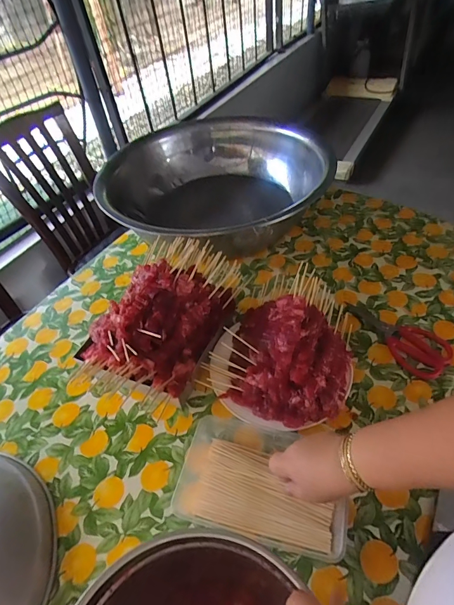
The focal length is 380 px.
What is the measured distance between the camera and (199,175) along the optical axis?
120.0cm

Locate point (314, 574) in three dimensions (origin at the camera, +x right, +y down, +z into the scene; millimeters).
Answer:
(112, 351, 492)

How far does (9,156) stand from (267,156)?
2.847 feet

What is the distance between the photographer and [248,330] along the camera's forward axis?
741 mm

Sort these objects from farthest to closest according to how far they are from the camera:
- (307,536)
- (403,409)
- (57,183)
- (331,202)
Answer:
(57,183)
(331,202)
(403,409)
(307,536)

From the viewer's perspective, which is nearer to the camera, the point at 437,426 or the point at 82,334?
the point at 437,426

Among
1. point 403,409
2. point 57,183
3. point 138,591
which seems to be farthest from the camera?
point 57,183

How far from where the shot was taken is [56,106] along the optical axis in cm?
141.2

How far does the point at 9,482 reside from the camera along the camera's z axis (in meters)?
0.574

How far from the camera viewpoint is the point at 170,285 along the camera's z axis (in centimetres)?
69.5

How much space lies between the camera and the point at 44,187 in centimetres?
139.0

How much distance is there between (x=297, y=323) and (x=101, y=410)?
385mm

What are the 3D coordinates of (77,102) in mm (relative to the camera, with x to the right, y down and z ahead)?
(-595, -798, 1522)

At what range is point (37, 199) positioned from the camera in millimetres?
1369

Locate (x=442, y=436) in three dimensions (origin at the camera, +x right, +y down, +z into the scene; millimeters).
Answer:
(212, 132, 375)

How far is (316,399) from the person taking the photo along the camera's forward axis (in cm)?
60.5

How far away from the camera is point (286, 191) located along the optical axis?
112.0 centimetres

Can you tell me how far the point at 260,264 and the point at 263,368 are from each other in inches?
13.98

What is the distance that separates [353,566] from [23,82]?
1.649 metres

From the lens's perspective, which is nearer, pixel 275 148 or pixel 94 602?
pixel 94 602

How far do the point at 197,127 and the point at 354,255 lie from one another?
58.1 cm

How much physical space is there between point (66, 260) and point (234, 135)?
0.788m

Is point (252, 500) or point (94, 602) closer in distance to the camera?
point (94, 602)
